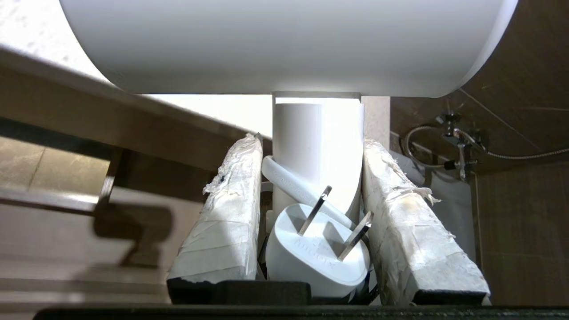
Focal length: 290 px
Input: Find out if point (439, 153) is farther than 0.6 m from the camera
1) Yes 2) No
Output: 1) Yes
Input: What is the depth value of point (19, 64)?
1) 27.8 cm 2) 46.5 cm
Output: 1) 27.8 cm
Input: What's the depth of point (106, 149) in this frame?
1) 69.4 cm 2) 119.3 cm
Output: 1) 69.4 cm
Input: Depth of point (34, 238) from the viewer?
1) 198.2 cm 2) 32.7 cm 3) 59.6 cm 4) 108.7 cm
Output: 3) 59.6 cm
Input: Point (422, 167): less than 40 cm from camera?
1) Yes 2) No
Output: 2) No
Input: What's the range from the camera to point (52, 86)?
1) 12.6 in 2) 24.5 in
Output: 1) 12.6 in
